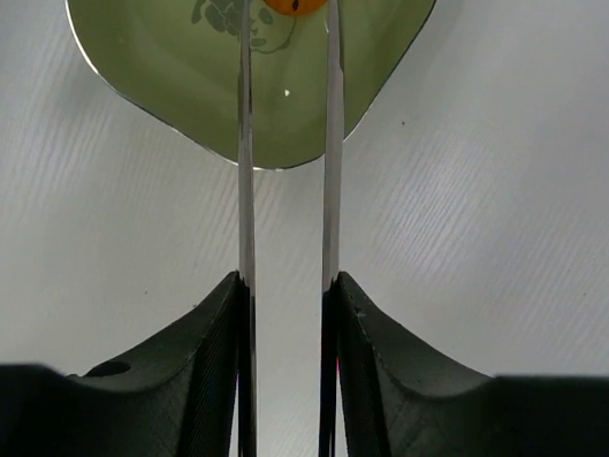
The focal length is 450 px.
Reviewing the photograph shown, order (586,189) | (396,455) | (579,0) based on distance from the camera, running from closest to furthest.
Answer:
(396,455), (579,0), (586,189)

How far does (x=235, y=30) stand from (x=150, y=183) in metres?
0.092

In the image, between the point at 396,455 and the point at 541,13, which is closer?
the point at 396,455

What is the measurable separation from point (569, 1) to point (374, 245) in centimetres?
15.5

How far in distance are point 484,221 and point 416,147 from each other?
2.23 inches

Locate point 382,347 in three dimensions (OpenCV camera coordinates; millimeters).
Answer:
(15, 23, 89)

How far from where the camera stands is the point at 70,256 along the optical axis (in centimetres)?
25.7

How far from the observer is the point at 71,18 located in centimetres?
18.9

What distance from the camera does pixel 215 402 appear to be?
96mm

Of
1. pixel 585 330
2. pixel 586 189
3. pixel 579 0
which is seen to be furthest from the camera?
pixel 585 330

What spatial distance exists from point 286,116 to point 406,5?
76mm

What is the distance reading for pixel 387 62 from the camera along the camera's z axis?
19.8 centimetres

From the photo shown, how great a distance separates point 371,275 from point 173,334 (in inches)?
6.95

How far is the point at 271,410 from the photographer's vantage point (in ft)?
0.937

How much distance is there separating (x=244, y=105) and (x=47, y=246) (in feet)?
0.465

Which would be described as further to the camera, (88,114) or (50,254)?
(50,254)

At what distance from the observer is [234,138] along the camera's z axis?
0.218 metres

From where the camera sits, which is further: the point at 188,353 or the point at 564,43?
the point at 564,43

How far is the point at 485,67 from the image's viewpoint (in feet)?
0.739

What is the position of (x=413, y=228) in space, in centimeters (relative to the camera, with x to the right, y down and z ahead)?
(6.0, 0.0, 25.0)

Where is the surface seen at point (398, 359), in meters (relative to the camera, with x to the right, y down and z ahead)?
(0.017, 0.024, 0.082)

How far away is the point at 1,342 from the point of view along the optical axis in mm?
275

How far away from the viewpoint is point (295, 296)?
0.263 meters
